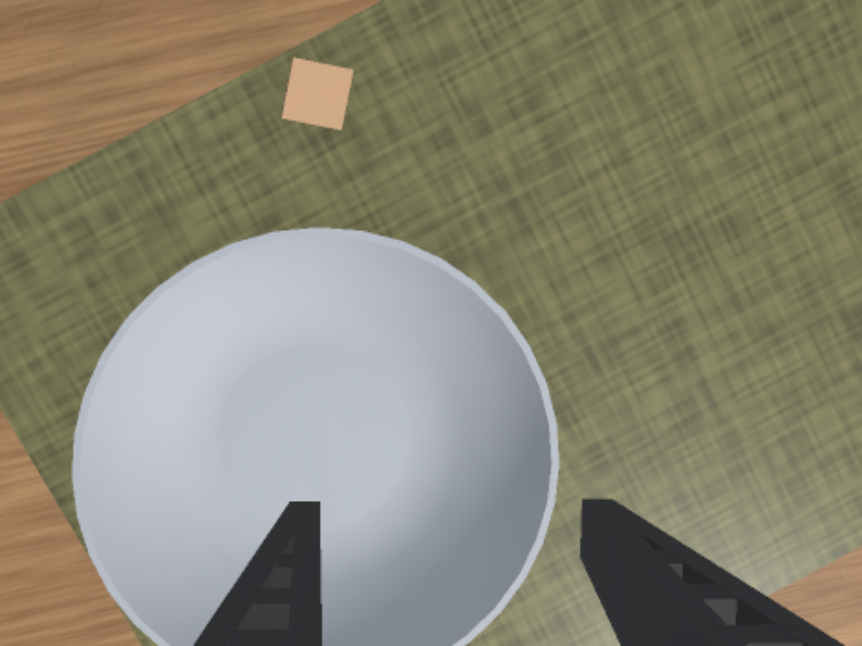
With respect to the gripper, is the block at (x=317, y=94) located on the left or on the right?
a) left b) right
a
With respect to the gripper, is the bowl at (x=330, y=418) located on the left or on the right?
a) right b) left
b
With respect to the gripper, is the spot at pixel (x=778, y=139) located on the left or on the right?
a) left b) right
b
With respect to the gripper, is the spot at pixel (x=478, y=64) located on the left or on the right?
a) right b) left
a
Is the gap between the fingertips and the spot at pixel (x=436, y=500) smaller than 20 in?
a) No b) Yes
b
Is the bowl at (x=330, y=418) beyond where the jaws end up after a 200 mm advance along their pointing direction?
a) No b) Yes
b
